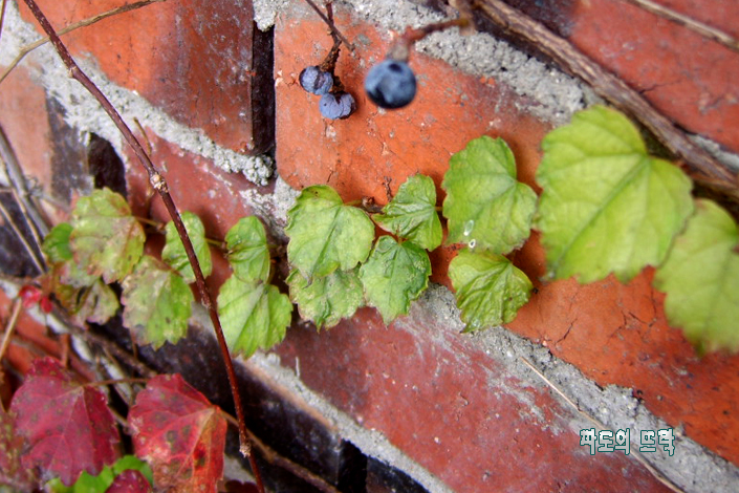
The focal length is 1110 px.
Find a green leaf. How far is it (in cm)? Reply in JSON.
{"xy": [606, 198], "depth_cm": 26.6}
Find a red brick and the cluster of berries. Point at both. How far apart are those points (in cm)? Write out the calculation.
Red brick: pixel (378, 130), depth: about 31.9 cm
Cluster of berries: pixel (376, 85), depth: about 26.6 cm
Gap across the image: about 0.9 cm
Depth gap = 31.9 - 26.6 = 5.3 cm
Straight-line distance = sqrt(gap across the image^2 + depth gap^2) = sqrt(0.9^2 + 5.3^2) = 5.4 cm
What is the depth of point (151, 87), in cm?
37.5
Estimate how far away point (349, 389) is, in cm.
37.7
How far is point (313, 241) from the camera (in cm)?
32.8
